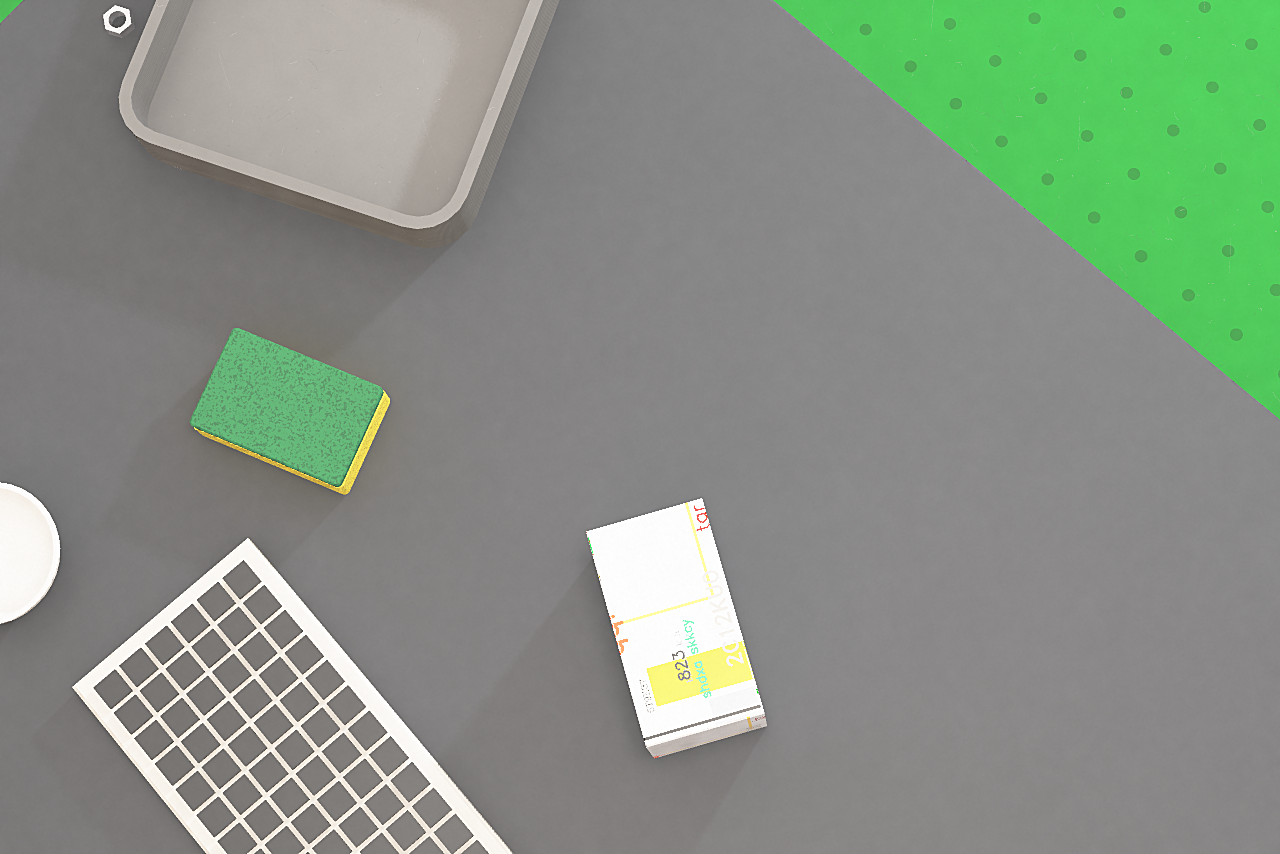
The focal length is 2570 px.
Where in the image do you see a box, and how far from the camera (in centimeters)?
(676, 629), 138.9 centimeters

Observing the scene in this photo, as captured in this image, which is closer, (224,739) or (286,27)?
(224,739)

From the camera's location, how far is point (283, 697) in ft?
4.755

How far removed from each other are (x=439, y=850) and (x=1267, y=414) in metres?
0.528

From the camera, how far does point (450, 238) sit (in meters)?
1.510

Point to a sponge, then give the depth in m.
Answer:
[290, 410], 1.472 m

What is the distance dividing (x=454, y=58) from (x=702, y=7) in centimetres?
15.1

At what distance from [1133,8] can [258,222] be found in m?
1.205

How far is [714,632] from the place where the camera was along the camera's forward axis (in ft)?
4.553

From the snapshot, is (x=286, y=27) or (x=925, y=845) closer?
(x=925, y=845)

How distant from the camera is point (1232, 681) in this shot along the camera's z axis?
1432 millimetres

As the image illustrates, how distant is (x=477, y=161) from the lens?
4.871 feet

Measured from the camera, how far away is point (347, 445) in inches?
57.68

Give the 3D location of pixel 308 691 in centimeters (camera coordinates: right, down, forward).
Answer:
(-18.7, 14.9, 144.9)

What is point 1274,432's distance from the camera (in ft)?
4.789

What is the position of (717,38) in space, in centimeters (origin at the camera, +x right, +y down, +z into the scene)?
(4.6, -23.2, 153.3)

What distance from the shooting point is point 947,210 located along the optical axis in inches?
59.08

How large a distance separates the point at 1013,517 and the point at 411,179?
1.329ft
